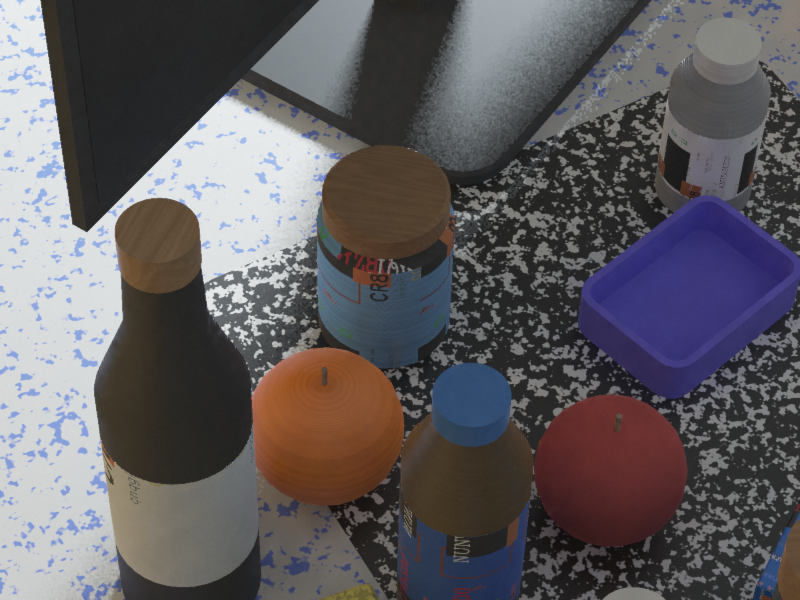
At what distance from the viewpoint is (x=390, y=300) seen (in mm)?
1033

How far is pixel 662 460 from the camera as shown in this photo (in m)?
0.99

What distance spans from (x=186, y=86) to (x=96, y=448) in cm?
16.9

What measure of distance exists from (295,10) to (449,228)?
12.5 cm

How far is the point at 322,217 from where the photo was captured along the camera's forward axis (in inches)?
40.71

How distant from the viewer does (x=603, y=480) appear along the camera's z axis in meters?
0.98

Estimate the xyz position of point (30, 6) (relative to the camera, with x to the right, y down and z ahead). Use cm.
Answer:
(-19.1, -15.2, 122.0)

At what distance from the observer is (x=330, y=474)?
99.2cm

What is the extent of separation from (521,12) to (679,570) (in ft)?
1.09

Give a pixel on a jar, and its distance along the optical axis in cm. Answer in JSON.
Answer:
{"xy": [385, 255], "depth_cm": 101.2}

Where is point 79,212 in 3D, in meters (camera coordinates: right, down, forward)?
(-0.134, -0.037, 0.984)

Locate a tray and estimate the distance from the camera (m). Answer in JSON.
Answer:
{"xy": [688, 296], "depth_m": 1.105}

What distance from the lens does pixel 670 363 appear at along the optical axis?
1055mm

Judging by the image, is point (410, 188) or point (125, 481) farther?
point (410, 188)

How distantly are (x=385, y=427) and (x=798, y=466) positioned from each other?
0.629 ft

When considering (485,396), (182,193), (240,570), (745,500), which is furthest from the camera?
(182,193)

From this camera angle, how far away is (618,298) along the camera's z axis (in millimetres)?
1103

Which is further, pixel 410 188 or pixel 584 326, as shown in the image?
pixel 584 326

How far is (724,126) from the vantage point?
108.3 cm
